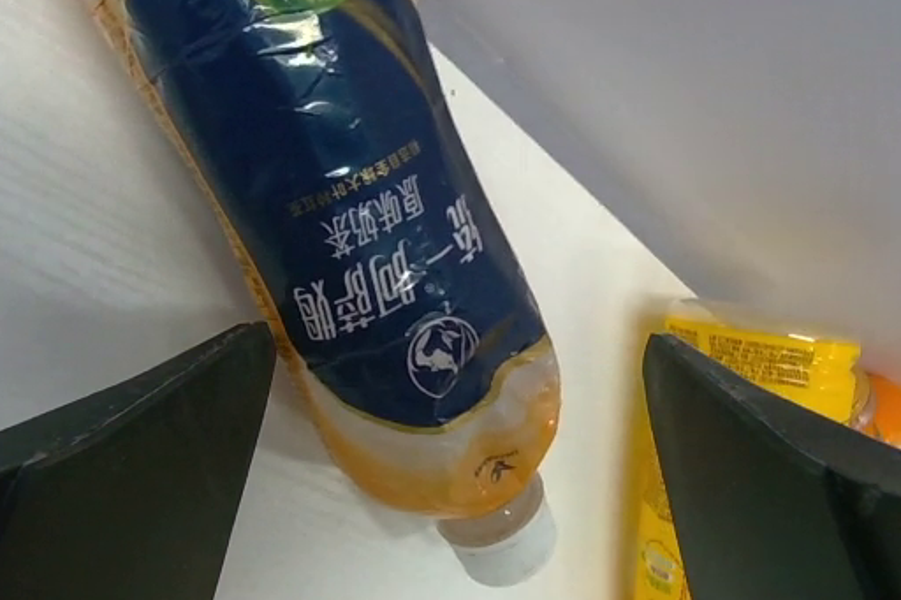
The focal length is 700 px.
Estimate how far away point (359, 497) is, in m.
0.20
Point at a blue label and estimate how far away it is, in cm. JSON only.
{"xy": [280, 43], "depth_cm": 11.8}
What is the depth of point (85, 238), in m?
0.15
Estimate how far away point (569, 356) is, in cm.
25.1
